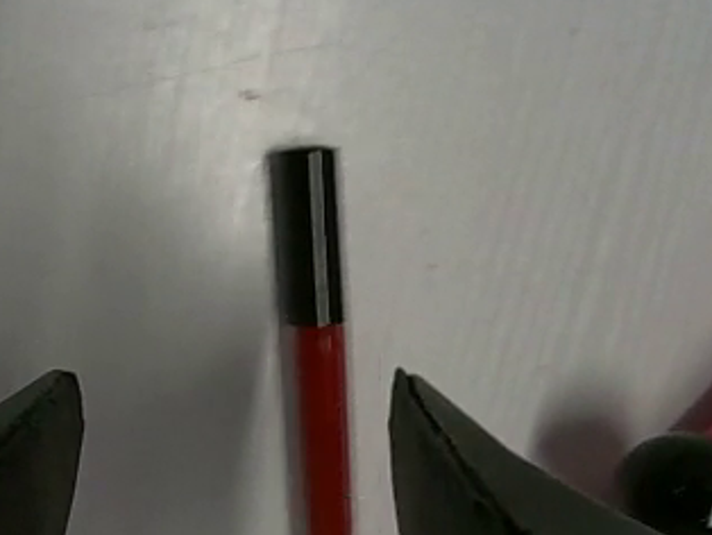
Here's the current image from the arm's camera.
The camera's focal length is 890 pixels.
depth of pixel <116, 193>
18.7 centimetres
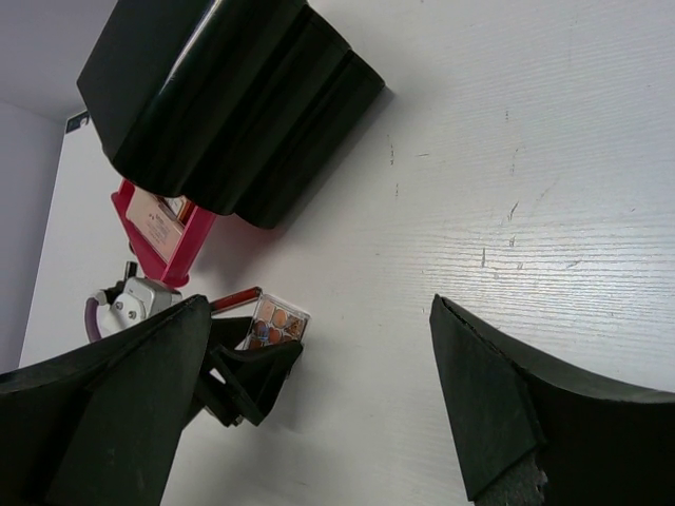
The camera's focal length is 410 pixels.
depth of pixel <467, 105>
35.8 centimetres
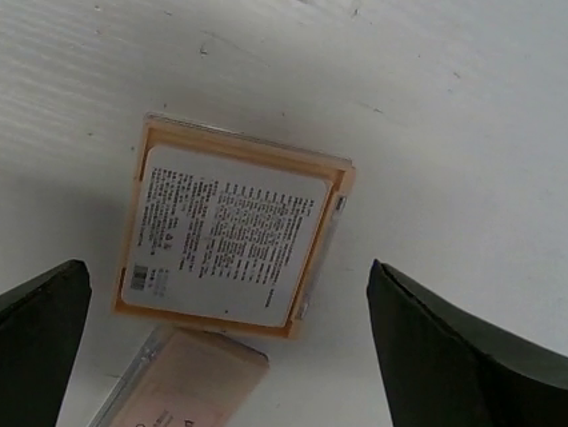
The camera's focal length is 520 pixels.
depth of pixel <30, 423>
10.7 centimetres
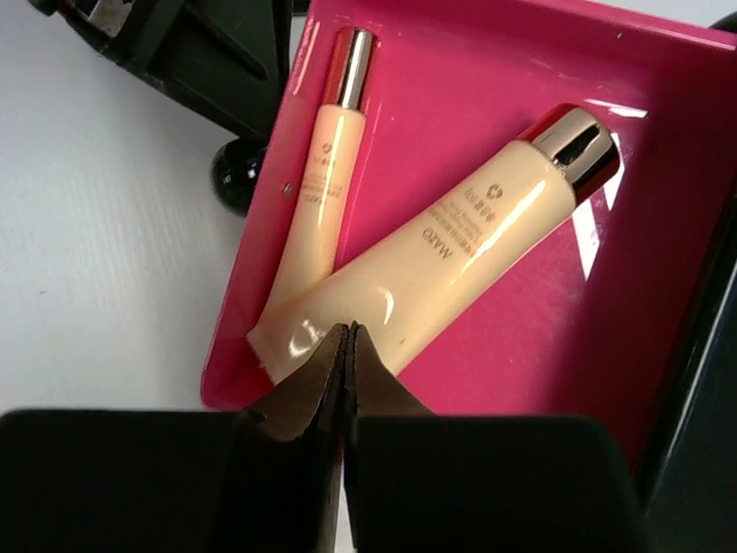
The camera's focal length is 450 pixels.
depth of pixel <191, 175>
27.5 centimetres
